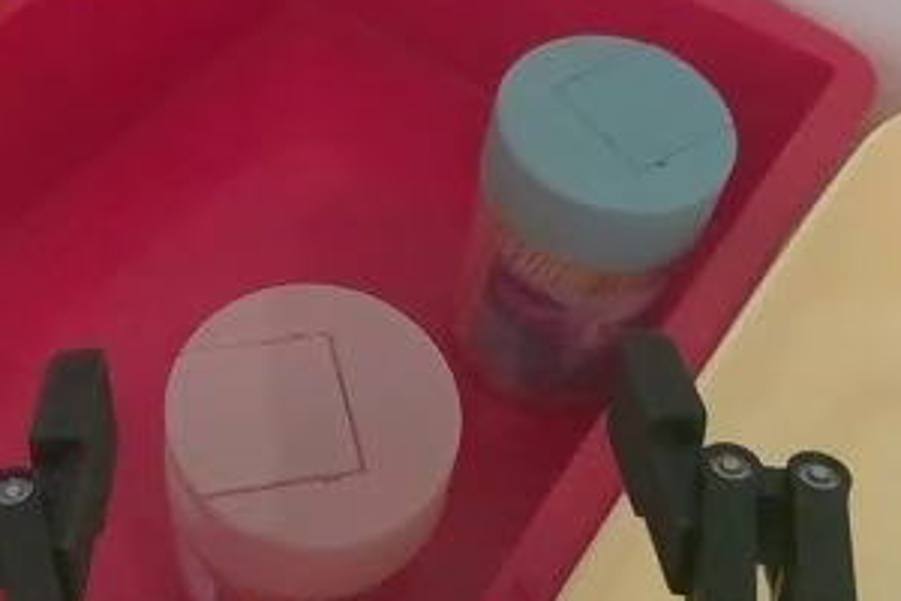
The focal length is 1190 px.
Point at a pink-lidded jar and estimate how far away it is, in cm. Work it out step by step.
Location: (283, 443)
Edges: (166, 444), (458, 444)
Apparent size = 458 - 166 = 292 px
Real size ~ 4.7 cm
Distance from the camera = focal length * real size / apparent size = 1190 * 4.7 / 292 = 19.2 cm
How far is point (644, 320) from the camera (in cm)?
25.7
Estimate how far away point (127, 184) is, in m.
0.32
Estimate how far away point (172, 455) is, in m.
0.19
